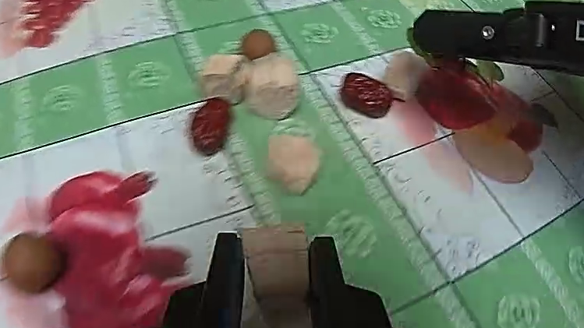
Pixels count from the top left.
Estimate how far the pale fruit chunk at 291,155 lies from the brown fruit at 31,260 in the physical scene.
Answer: 11.4 centimeters
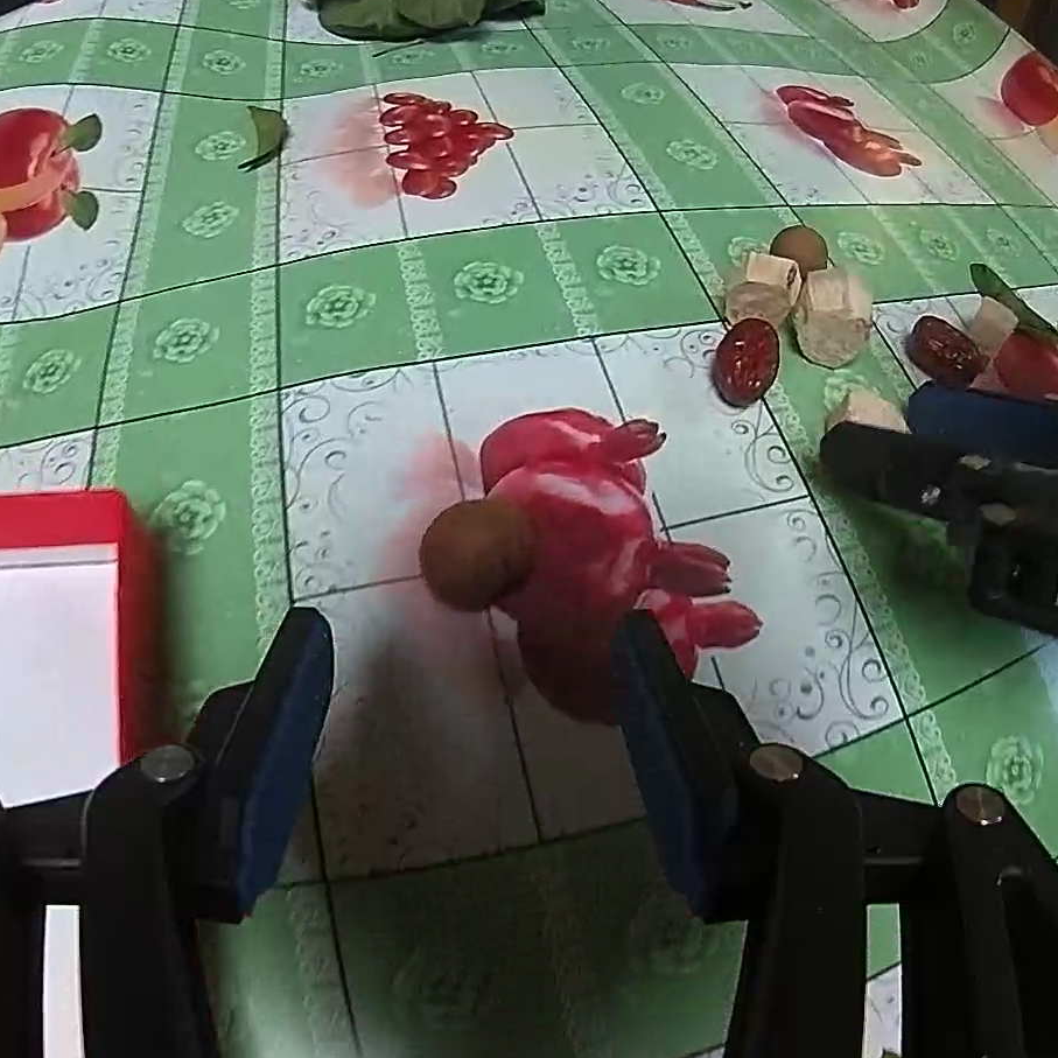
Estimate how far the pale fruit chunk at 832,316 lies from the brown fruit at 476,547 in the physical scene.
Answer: 12.8 centimeters
